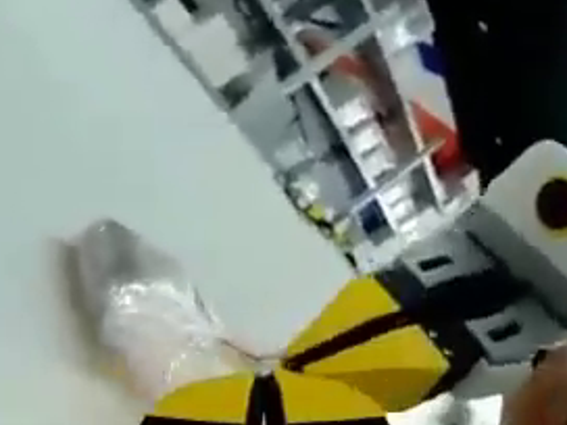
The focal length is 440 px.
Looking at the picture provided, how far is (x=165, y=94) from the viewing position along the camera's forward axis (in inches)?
23.37

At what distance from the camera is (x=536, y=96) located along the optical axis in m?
3.33

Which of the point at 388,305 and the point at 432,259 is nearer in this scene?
the point at 388,305

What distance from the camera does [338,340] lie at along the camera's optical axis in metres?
0.15

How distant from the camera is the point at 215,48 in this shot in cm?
258.9

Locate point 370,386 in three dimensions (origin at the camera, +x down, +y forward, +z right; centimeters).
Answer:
(6.1, 14.4, 3.0)

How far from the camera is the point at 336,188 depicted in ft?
13.85

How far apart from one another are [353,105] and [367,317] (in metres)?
3.30

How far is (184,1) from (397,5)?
1501 mm

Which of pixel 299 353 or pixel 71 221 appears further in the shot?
pixel 71 221

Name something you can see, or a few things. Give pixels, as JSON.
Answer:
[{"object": "clear resealable bag", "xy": [140, 305]}]

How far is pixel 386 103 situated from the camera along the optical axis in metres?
3.76

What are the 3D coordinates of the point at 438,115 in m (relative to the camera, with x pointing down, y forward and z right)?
(-1.029, 4.550, 1.696)

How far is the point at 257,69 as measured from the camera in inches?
123.21

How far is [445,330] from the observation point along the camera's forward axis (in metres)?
0.17

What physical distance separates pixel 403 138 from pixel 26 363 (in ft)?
13.55

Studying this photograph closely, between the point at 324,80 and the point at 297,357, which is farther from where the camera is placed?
the point at 324,80

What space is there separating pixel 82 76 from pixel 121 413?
0.28 m
